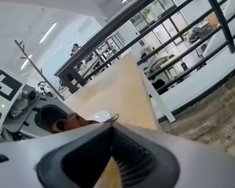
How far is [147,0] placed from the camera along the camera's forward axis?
2.074ft

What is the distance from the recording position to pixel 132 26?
20.632 feet

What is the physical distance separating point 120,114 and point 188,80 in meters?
1.170

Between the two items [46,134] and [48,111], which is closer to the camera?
[46,134]

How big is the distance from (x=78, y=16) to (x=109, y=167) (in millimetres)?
5667

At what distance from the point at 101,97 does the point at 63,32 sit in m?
5.827

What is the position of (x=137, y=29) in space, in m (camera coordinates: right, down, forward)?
(1.261, -3.854, 6.363)

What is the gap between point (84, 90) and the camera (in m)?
0.807

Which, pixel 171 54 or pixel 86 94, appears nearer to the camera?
pixel 86 94

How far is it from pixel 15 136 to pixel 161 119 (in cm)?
113.7

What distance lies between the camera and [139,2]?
25.41 inches

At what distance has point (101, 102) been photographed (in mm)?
441

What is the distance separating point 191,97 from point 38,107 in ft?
3.786

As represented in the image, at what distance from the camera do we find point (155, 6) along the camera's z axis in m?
5.367

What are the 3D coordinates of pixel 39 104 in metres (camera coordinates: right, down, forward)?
(-0.160, 0.028, 0.218)

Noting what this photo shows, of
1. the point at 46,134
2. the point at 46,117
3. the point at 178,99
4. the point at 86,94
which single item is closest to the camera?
the point at 46,134

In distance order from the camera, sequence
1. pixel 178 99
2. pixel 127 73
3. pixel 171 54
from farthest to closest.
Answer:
pixel 171 54 → pixel 178 99 → pixel 127 73

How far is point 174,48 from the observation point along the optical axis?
218.26 inches

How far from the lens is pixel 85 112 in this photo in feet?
1.553

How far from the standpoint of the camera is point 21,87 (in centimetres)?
18.5

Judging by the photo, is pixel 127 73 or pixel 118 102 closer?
pixel 118 102

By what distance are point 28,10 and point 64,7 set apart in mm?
1993

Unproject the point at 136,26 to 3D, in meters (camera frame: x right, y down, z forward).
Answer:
(1.215, -4.033, 6.289)
